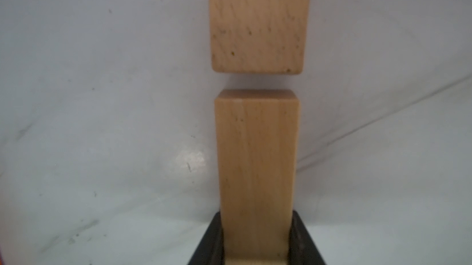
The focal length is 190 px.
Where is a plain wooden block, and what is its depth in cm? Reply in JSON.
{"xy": [248, 218], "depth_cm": 7.5}
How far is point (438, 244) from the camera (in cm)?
9.9
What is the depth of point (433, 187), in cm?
8.9
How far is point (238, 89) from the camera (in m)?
0.077
